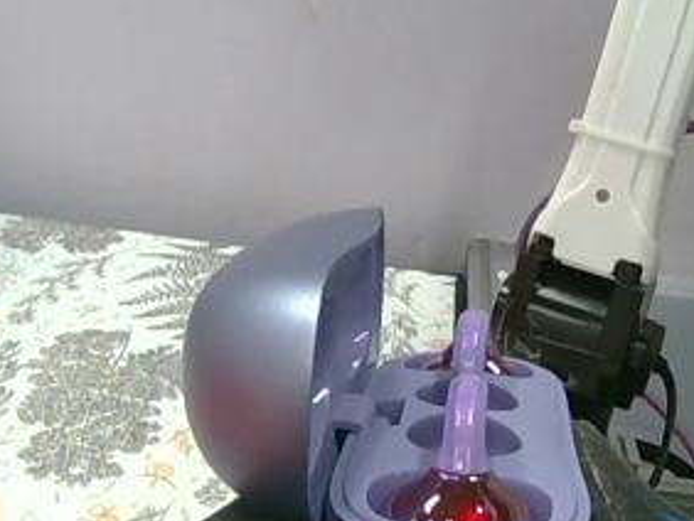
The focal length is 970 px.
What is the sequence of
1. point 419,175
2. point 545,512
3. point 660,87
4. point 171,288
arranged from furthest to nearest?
point 419,175 > point 171,288 > point 660,87 > point 545,512

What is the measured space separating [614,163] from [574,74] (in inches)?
11.59

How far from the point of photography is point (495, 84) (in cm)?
74.9

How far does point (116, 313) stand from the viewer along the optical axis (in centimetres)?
68.1

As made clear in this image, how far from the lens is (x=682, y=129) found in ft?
1.501

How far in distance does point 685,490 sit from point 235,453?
1.695ft

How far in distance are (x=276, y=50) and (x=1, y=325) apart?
0.931ft

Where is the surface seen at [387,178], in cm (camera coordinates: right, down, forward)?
(3.5, -6.6, 79.4)

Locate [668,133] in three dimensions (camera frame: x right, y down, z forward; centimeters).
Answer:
(15.5, -6.1, 45.4)

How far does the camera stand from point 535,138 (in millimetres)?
767

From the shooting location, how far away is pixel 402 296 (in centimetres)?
73.9

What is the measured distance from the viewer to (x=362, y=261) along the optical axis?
10.8 centimetres

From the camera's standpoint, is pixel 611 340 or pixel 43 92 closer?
pixel 611 340

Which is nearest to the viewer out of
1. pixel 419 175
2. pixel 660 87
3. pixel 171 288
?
pixel 660 87

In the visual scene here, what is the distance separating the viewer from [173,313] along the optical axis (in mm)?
688

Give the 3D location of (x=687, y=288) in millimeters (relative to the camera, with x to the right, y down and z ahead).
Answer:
(291, 24, 797)

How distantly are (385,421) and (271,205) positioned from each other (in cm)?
71.1

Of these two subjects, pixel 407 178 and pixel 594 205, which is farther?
pixel 407 178

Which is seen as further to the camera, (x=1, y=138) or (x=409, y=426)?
(x=1, y=138)

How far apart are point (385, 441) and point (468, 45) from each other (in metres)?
0.665

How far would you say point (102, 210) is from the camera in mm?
834

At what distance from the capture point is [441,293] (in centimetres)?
74.9

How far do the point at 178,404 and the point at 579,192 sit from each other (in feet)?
0.908
